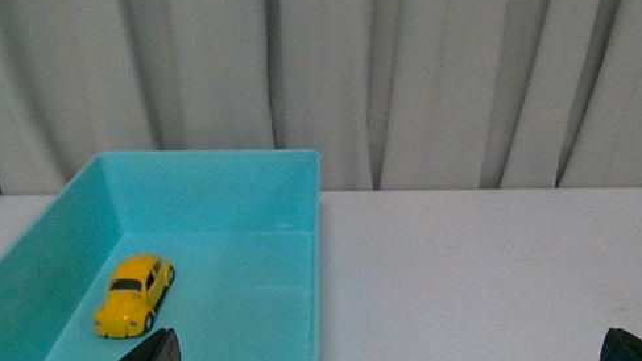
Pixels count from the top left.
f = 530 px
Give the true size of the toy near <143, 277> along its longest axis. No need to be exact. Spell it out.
Eighty-one millimetres.
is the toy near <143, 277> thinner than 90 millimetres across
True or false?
True.
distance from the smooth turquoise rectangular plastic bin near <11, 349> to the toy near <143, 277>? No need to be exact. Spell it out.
One hundred eleven millimetres.
